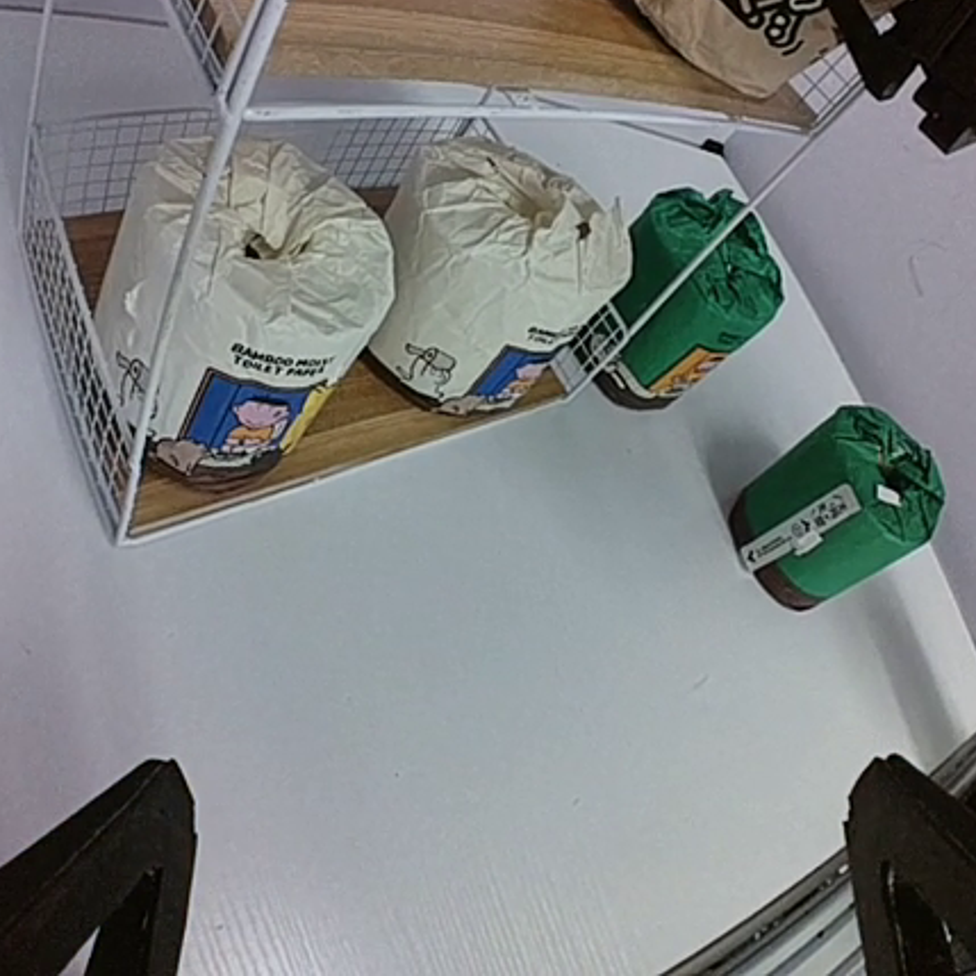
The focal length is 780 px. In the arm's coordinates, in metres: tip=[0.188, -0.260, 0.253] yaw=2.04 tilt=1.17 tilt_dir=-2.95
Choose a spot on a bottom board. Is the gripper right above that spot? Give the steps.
Bottom board: pixel (367, 424)
Spot straight below the gripper: (191, 856)
Offset right in the picture ~ 0.050 m
Offset up in the picture ~ 0.230 m
Picture right, in the arm's axes = (cos(yaw), sin(yaw)) = (cos(2.04), sin(2.04)) = (-0.452, 0.892)
Picture up, in the arm's axes = (-sin(yaw), cos(yaw)) = (-0.892, -0.452)
Move = offset right * picture right + offset up * picture up = 0.050 * (-0.452, 0.892) + 0.230 * (-0.892, -0.452) = (-0.228, -0.059) m
Target = tip + move = (0.188, -0.260) + (-0.228, -0.059) = (-0.040, -0.319) m
Distance to move = sqrt((-0.228)**2 + (-0.059)**2) = 0.236 m
Lined up (within 0.02 m)? 0.236 >= 0.02, so no
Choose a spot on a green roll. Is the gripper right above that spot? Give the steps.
Green roll: pixel (852, 499)
Spot straight below the gripper: (191, 856)
Offset right in the picture ~ 0.330 m
Offset up in the picture ~ 0.220 m
Picture right, in the arm's axes = (cos(yaw), sin(yaw)) = (cos(2.04), sin(2.04)) = (-0.452, 0.892)
Picture up, in the arm's axes = (-sin(yaw), cos(yaw)) = (-0.892, -0.452)
Move = offset right * picture right + offset up * picture up = 0.330 * (-0.452, 0.892) + 0.220 * (-0.892, -0.452) = (-0.345, 0.195) m
Target = tip + move = (0.188, -0.260) + (-0.345, 0.195) = (-0.157, -0.065) m
Distance to move = sqrt((-0.345)**2 + 0.195**2) = 0.396 m
Lined up (within 0.02 m)? 0.396 >= 0.02, so no
